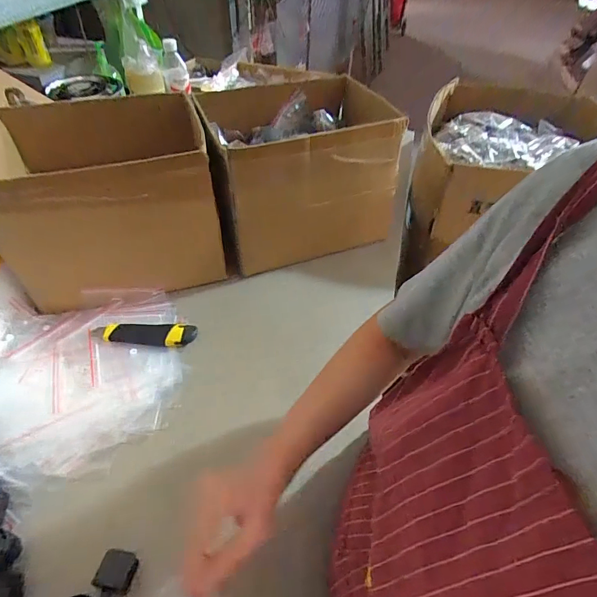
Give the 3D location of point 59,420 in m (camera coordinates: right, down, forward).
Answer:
(-0.322, 0.164, 0.536)

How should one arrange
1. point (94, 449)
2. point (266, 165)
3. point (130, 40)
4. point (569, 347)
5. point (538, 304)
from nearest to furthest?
point (569, 347) → point (538, 304) → point (94, 449) → point (266, 165) → point (130, 40)

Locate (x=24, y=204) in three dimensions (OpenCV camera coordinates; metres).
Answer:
(-0.360, -0.124, 0.524)

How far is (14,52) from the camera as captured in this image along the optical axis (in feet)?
4.094

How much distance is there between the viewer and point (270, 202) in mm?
655

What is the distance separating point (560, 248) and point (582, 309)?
0.040 m

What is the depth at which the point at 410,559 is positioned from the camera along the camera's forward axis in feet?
0.752

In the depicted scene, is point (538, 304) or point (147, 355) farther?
point (147, 355)

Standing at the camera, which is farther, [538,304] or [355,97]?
[355,97]

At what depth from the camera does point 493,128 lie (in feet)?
3.150

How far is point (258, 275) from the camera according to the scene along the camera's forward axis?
0.748 metres

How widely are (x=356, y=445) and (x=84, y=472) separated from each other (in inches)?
13.58

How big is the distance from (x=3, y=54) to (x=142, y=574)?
1.545m

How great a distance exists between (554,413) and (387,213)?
599 millimetres

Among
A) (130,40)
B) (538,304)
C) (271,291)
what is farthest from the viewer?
(130,40)

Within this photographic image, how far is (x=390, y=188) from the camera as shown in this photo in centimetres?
72.8

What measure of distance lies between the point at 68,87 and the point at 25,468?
1027mm

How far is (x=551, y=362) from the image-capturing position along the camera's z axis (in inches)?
8.39

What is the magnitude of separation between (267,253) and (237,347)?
0.632 feet

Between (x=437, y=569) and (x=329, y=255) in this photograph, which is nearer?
(x=437, y=569)

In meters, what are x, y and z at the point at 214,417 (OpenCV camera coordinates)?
(-0.118, 0.167, 0.561)

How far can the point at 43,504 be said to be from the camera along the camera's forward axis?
0.470m

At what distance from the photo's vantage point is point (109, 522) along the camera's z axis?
464mm
